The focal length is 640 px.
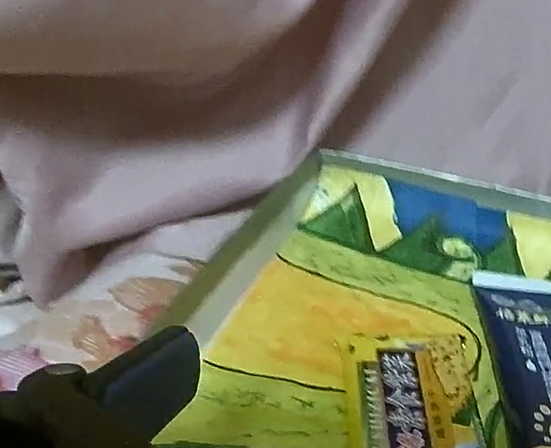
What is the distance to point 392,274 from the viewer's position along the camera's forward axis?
1.093 ft

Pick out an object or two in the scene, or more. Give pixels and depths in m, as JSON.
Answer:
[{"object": "shallow box", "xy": [262, 231], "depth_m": 0.326}, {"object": "dark blue stick pack", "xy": [526, 363], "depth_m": 0.257}]

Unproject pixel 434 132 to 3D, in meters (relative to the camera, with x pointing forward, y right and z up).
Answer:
(0.435, 0.111, 0.064)

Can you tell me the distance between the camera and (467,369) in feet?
0.847

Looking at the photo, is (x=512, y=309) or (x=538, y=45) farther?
(x=538, y=45)

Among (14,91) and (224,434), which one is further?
(14,91)

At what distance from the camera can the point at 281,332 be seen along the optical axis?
29.0 cm

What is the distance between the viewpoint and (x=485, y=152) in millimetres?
430

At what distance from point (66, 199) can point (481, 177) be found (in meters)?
0.280

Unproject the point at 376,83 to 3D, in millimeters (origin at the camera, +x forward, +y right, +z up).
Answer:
(425, 68, 96)

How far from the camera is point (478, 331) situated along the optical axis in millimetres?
286

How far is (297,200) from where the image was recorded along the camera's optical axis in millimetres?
365

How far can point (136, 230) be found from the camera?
35.6 cm

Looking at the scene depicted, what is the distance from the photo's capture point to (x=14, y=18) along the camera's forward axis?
0.243m

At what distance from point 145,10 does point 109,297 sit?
0.444 ft

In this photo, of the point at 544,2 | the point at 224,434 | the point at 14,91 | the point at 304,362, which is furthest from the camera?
the point at 544,2

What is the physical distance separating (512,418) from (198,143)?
238 mm

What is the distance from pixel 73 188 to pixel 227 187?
0.308 ft
